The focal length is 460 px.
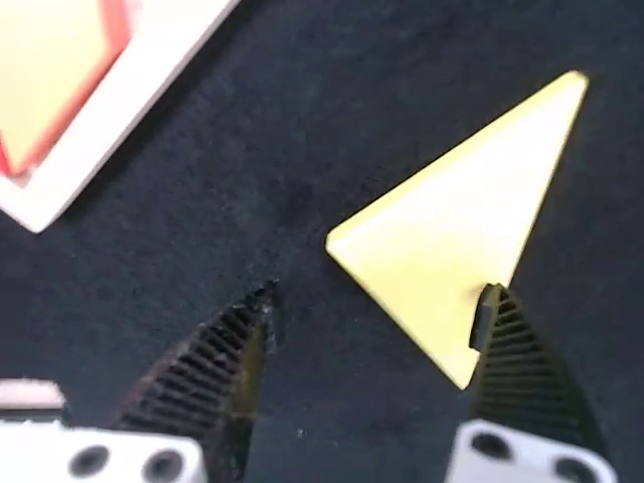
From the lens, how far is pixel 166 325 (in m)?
0.163

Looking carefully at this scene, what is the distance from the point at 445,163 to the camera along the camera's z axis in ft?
0.374

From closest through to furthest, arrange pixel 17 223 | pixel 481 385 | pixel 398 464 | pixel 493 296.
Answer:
pixel 481 385 → pixel 493 296 → pixel 17 223 → pixel 398 464

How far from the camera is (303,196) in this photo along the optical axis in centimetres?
12.7

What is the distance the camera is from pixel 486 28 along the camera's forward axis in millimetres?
99

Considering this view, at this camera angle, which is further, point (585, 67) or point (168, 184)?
point (168, 184)

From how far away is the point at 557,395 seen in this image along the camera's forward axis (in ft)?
0.275

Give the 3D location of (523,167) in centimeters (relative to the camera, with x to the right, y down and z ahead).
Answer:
(5.1, -1.6, 11.3)

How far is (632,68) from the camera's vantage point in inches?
3.95

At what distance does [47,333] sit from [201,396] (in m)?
0.114

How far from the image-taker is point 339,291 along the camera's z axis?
0.145 metres

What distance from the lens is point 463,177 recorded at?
4.45 inches

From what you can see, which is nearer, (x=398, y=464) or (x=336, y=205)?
(x=336, y=205)

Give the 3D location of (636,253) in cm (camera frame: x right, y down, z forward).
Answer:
(8.8, 0.5, 12.5)

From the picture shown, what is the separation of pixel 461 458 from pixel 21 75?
0.121 metres

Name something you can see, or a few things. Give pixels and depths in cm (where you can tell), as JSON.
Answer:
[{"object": "tray", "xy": [131, 102], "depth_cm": 10.8}, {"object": "yellow triangle", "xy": [453, 247]}]

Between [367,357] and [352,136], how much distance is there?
0.081m
